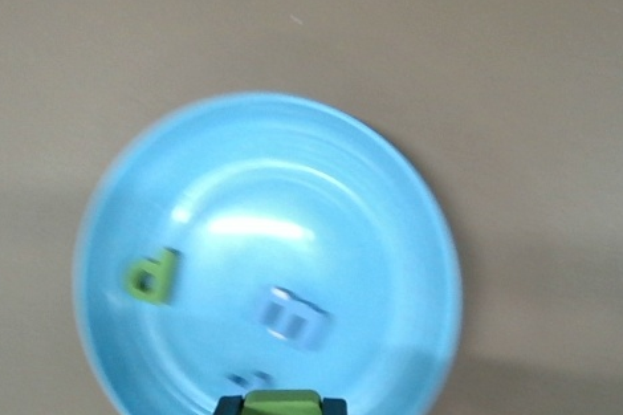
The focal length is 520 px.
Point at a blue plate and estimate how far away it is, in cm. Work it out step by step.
Position in the image: (263, 247)
Endpoints: (74, 268), (459, 273)
Span in pixels = sqrt((459 - 74)^2 + (273 - 268)^2) = 385 px
Actual span ≈ 20.0 cm
Distance from the camera = focal length * actual span / span in pixels = 520 * 20.0 / 385 = 27.0 cm
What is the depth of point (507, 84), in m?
0.254
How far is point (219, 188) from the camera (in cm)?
28.1
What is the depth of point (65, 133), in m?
0.305
